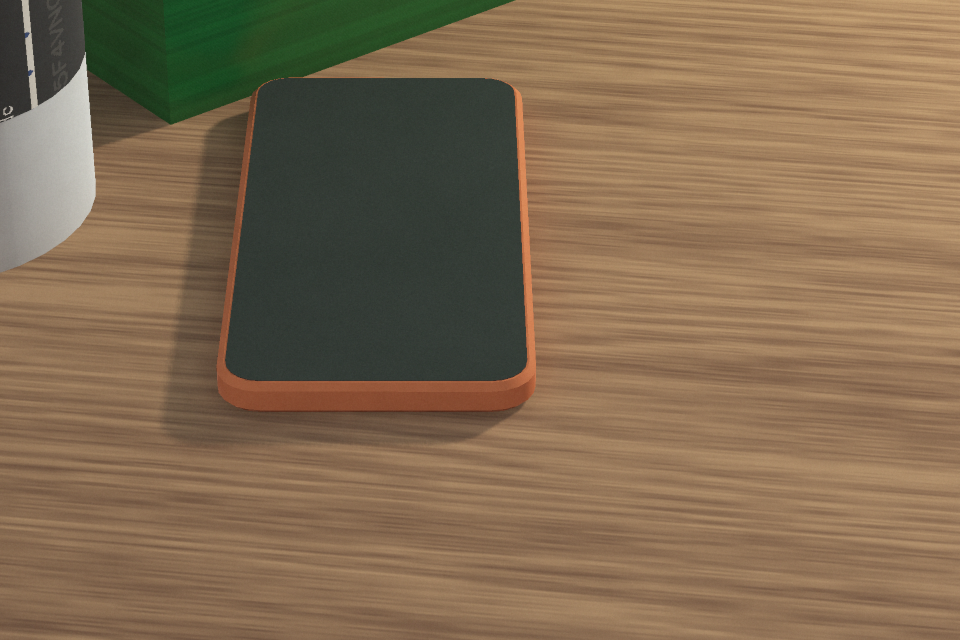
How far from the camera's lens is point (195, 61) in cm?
71.6

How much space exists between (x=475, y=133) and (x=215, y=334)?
0.104 meters

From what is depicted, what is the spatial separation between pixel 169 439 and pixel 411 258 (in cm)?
8.3

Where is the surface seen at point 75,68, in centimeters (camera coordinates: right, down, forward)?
(-9.8, -6.1, 65.7)

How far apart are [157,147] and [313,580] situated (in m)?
0.189

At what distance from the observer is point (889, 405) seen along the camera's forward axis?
24.06 inches

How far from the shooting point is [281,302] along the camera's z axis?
630 mm

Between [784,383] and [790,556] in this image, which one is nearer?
[790,556]

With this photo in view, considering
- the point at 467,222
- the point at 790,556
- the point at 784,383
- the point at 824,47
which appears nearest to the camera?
the point at 790,556

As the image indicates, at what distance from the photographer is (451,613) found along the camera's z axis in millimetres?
547

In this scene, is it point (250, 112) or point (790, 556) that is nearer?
point (790, 556)

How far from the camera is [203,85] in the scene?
0.721m

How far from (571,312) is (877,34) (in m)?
0.174

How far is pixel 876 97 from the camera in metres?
0.736

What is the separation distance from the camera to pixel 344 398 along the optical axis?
1.979 ft

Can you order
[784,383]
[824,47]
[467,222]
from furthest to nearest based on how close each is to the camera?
[824,47], [467,222], [784,383]

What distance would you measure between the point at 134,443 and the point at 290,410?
0.036m

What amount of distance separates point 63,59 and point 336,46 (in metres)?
0.116

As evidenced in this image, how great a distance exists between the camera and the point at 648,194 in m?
0.690

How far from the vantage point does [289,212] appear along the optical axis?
0.665 metres

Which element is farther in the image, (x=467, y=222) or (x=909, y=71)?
(x=909, y=71)

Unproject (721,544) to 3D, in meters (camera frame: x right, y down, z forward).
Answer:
(0.051, 0.047, 0.567)

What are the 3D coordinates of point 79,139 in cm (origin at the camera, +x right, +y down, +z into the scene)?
(-9.9, -4.4, 66.6)
